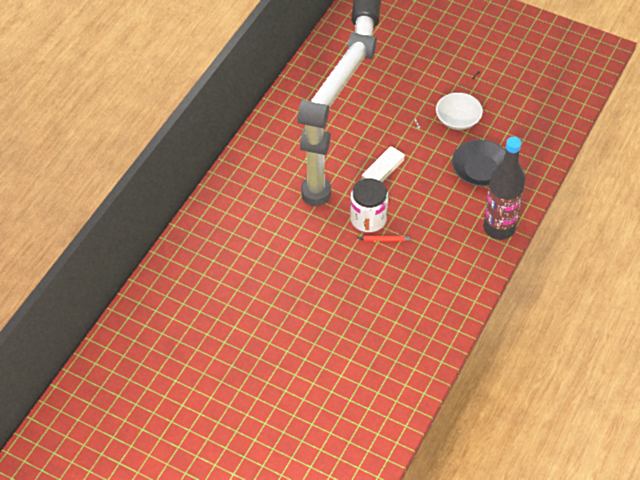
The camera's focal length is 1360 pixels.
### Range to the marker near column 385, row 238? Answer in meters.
Approx. 3.10m

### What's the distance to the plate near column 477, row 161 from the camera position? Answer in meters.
Approx. 3.24m

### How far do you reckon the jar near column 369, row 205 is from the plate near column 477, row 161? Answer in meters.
Approx. 0.35m

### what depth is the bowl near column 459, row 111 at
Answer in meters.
Approx. 3.33m

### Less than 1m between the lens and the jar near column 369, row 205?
No

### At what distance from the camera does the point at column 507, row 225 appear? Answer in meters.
Approx. 3.06m

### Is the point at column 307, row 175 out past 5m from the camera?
No

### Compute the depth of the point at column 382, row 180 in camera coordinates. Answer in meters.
Approx. 3.20m

